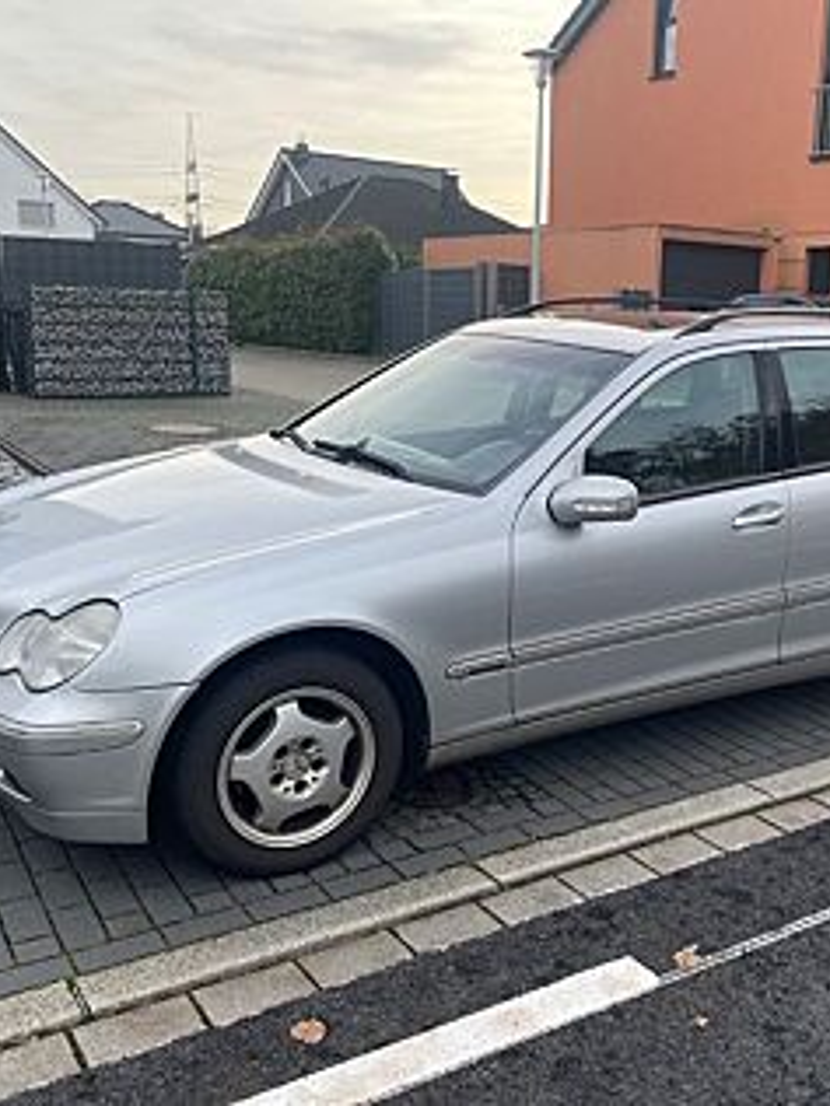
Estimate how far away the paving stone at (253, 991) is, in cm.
295.1
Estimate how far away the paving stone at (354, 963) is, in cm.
310.5
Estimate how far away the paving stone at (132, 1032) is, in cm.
279.3
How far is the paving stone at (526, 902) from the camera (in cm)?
342.2
